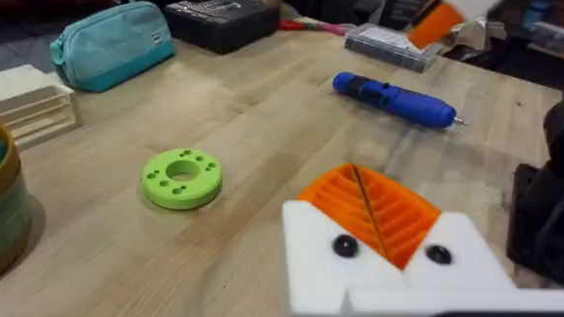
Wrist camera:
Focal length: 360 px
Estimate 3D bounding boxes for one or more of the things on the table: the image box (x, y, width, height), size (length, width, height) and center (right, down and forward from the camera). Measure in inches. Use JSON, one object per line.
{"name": "green round disc", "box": [141, 149, 81, 60], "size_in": [3.3, 3.3, 0.8], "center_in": [-4.4, 1.0, 15.8]}

